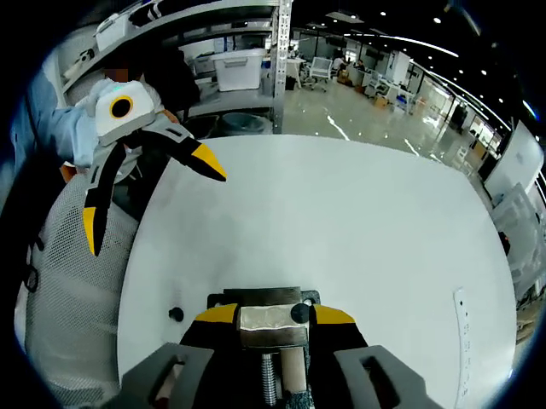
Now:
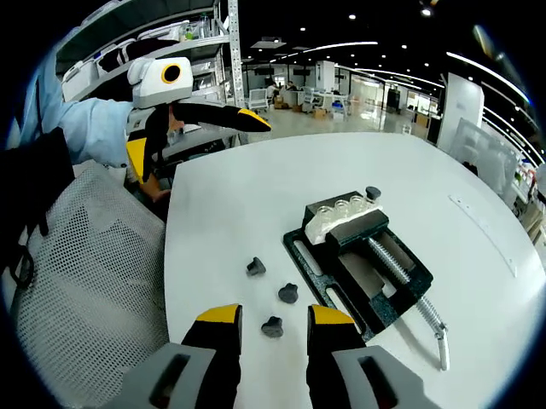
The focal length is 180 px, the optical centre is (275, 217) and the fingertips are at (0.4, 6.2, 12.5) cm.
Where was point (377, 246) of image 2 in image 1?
[267, 366]
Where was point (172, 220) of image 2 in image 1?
[147, 219]
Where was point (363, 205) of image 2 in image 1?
[286, 320]
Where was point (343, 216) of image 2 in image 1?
[256, 322]
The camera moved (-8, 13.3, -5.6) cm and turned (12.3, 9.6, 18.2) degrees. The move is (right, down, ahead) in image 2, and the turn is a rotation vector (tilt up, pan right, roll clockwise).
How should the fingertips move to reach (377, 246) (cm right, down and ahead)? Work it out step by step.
Same point in image 1: (267, 366)
Lens distortion: too large to triangulate
Estimated depth ≈ 15.4 cm
Right of the camera ≈ 9.9 cm
Down from the camera ≈ 2.9 cm
From the fingertips = (right, down, depth) - fingertips = (9.9, 2.9, 15.4) - (0.4, 6.2, 12.5) = (9.5, -3.3, 2.9) cm
Between the fingers? no
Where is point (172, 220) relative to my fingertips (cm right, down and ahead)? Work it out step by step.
Same point in image 1: (147, 219)
Lens distortion: too large to triangulate
Estimated depth ≈ 25.5 cm
Right of the camera ≈ -16.4 cm
Down from the camera ≈ 0.5 cm
From the fingertips = (right, down, depth) - fingertips = (-16.4, 0.5, 25.5) - (0.4, 6.2, 12.5) = (-16.8, -5.7, 13.0) cm
Between the fingers? no
